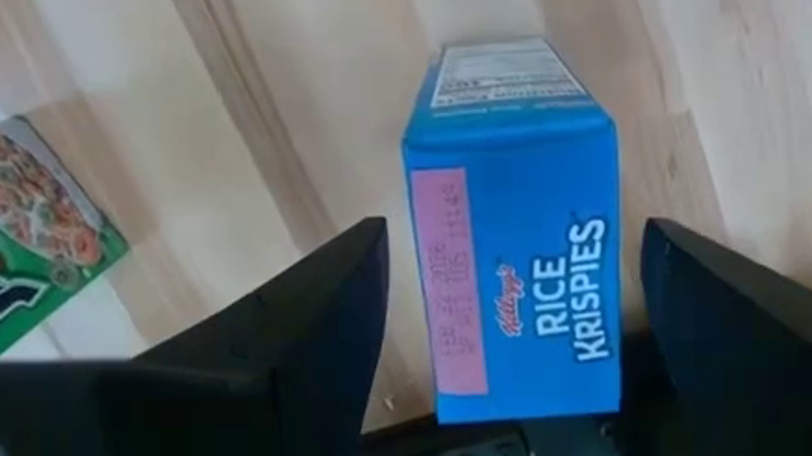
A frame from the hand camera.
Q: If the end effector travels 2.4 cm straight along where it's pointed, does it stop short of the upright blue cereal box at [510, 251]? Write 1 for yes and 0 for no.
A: 0
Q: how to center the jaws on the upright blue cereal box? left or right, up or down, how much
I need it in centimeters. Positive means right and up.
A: (-0.1, -0.9)
